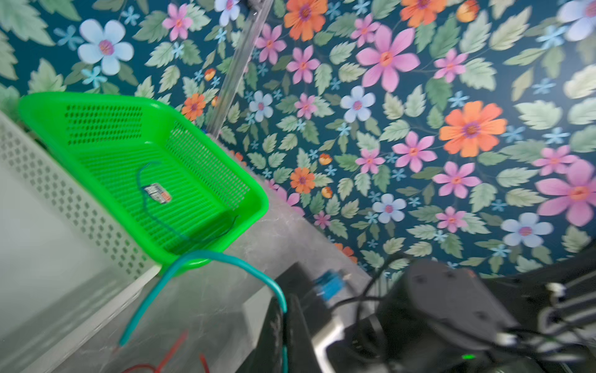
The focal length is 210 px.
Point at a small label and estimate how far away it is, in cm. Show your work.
Location: (158, 193)
Opposite edges: (149, 185), (167, 203)
Size in pixels = sqrt((167 - 149)^2 + (203 - 185)^2) = 25 px
Actual size ≈ 5.2 cm
Depth = focal length * actual size / size in pixels = 210 * 5.2 / 25 = 43.7 cm
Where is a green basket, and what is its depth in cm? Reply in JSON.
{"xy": [123, 141], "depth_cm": 46.7}
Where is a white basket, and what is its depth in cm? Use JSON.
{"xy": [77, 269], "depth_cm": 27.9}
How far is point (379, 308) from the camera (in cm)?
17.1
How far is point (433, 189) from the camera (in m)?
0.578
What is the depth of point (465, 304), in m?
0.149
